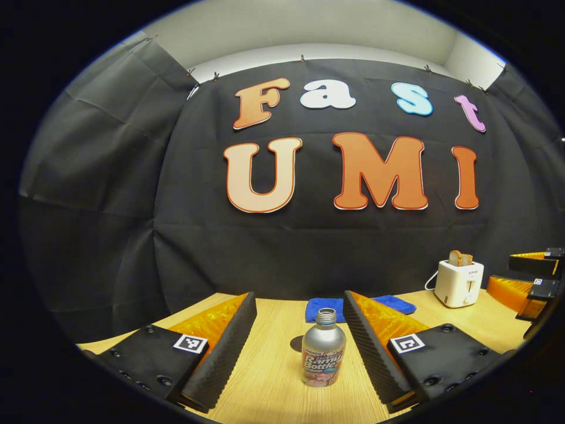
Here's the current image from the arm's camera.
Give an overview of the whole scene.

A wide-angle view looks over a light wooden table holding an open silver bottle, a blue cloth and a white toaster with bread in it. Gripper fingers with black-and-white markers reach in from the bottom, and part of a similar orange-and-black device is visible at the right edge. Behind the table, a black curtain carries large letters spelling "Fast UMI".

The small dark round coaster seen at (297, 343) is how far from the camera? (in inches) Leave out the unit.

12.6

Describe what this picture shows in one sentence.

A gripper with two orange-and-black fingers is positioned around a silver bottle on a wooden table, in front of a black backdrop with colorful letters.

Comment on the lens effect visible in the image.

Strong fisheye distortion with dark corners

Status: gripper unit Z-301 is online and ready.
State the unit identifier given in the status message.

Z-301

